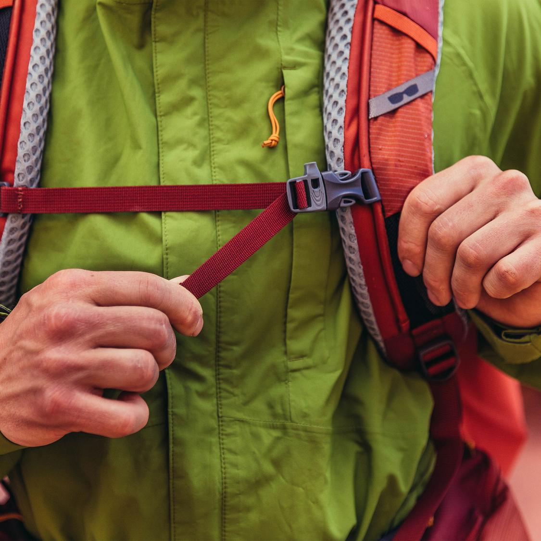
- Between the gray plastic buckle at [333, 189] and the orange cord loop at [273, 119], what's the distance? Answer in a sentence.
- Taking depth into account, the gray plastic buckle at [333, 189] and the orange cord loop at [273, 119] are 6.8 cm apart.
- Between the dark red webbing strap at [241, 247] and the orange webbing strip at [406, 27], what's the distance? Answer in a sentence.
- Taking depth into account, the dark red webbing strap at [241, 247] and the orange webbing strip at [406, 27] are 18.6 cm apart.
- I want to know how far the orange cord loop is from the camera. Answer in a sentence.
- In camera coordinates, the orange cord loop has a depth of 58.0 cm.
